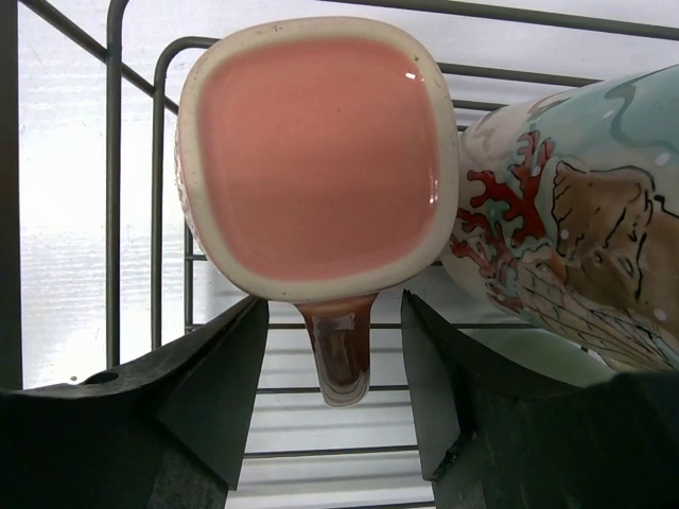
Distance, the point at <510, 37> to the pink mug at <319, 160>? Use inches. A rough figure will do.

approx. 7 inches

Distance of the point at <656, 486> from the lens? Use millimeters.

approx. 31 millimeters

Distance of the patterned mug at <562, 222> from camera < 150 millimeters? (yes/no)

yes

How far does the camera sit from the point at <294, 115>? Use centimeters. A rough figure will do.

approx. 9 centimeters

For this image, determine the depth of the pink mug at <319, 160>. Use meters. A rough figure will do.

approx. 0.09 meters

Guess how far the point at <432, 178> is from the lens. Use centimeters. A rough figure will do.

approx. 9 centimeters

